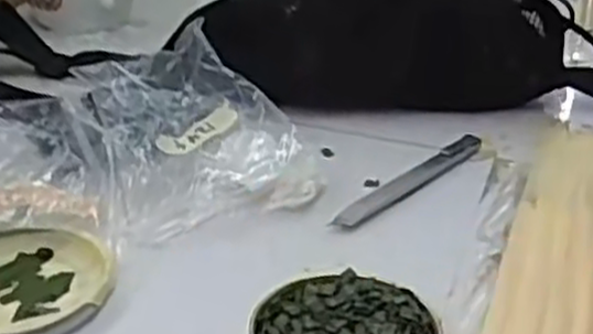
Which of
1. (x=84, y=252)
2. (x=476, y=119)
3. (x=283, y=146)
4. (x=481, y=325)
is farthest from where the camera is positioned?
(x=476, y=119)

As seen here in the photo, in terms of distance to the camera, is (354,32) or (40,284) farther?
(354,32)

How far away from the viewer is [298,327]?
14.95 inches

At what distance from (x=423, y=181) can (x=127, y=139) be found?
0.17 m

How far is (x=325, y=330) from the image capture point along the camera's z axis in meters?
0.38

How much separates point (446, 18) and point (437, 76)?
0.05 metres

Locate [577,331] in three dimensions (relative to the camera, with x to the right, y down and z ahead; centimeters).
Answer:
(12.5, 7.3, 38.5)

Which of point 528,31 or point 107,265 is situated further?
point 528,31

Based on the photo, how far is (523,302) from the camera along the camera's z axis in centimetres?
39.5

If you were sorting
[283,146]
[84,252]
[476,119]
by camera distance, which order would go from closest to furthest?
[84,252], [283,146], [476,119]

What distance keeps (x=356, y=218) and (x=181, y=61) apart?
0.15 metres

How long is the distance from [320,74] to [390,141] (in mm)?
102

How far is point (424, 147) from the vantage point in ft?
1.78

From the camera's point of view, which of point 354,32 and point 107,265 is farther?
point 354,32

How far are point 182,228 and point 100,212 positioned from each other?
0.04 m

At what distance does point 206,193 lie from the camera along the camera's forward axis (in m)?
0.46

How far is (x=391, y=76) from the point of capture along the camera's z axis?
622 millimetres

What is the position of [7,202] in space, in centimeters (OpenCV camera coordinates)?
(-13.8, 1.7, 44.0)

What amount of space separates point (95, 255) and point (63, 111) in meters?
0.10

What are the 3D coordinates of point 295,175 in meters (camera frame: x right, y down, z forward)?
(0.000, 0.005, 0.471)

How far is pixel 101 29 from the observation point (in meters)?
0.69

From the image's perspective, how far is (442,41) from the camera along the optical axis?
0.60 meters

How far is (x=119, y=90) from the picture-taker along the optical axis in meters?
0.52
